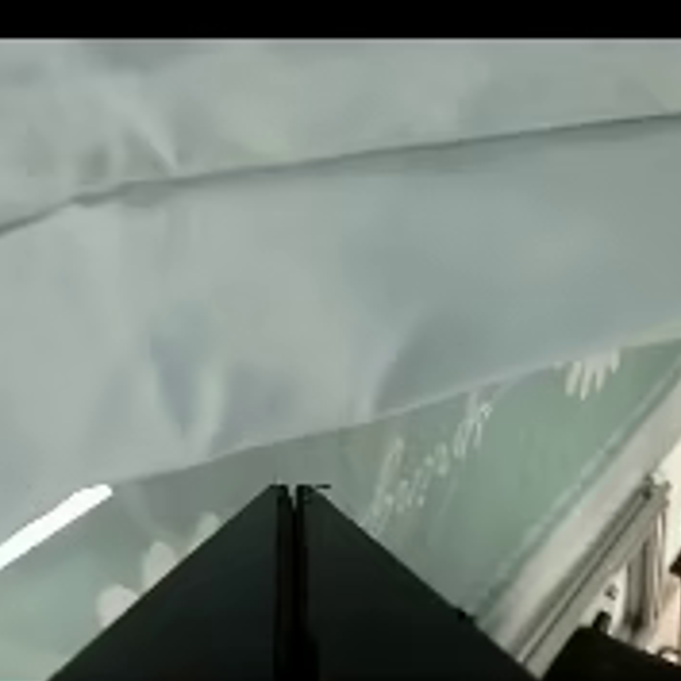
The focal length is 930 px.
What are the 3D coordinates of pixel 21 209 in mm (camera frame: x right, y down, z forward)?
(-74, -30, 213)

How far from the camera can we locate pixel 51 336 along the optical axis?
0.227 meters

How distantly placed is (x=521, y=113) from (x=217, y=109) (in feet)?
0.556

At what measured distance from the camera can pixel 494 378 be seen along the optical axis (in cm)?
41.9

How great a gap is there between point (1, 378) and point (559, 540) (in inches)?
15.63

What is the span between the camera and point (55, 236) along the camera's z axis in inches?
8.74

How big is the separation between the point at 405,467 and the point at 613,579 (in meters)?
0.268

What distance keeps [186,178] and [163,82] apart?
0.026 metres

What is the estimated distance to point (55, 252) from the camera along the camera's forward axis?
22.3 cm

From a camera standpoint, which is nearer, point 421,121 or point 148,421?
point 148,421

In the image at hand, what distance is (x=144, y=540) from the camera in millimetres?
266

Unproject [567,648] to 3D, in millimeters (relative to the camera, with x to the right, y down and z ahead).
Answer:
(131, 178, 531)

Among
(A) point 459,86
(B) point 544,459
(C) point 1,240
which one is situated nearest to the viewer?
(C) point 1,240

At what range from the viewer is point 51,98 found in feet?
0.700

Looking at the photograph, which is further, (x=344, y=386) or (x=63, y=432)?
(x=344, y=386)

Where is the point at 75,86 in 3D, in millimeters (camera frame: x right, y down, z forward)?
(-62, -60, 218)

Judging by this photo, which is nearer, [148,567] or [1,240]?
[1,240]

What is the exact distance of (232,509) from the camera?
0.296 metres

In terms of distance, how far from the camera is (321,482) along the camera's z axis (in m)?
0.332

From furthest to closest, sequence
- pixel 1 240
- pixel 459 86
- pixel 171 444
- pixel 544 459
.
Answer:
pixel 544 459, pixel 459 86, pixel 171 444, pixel 1 240

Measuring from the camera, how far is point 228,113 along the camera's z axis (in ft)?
0.849

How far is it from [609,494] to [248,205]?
40.0 cm

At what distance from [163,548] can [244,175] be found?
11.3 centimetres
